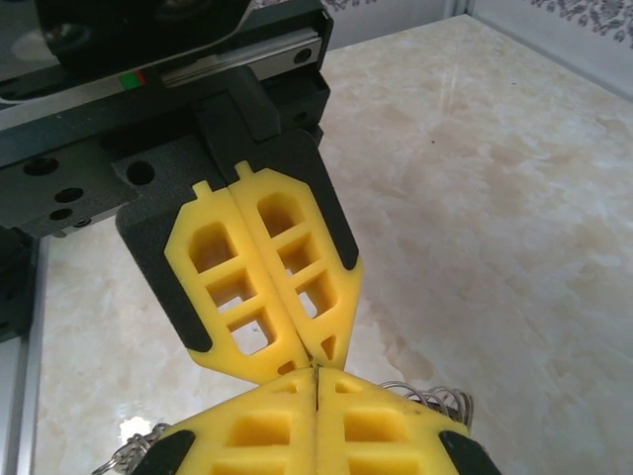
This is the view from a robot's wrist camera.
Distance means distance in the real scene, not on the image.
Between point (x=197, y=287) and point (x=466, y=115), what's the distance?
approx 49.3 cm

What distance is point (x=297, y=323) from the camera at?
Depth: 10.2 cm.

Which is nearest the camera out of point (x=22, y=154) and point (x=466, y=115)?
Pretty sure it's point (x=22, y=154).

